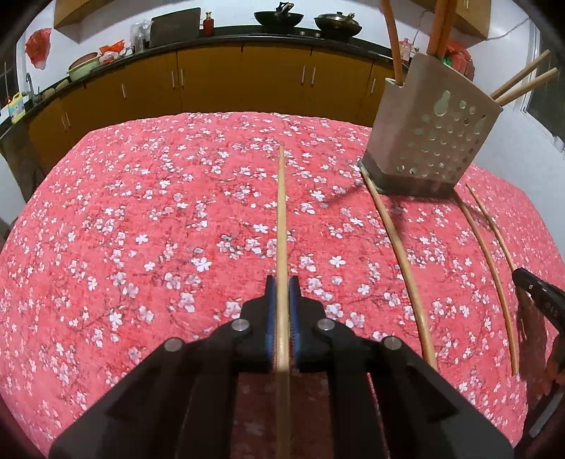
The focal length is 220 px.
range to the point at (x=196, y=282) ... 12.7cm
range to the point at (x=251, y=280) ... 13.3cm
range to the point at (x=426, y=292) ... 13.5cm
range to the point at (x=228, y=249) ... 14.6cm
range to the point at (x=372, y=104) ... 114.6cm
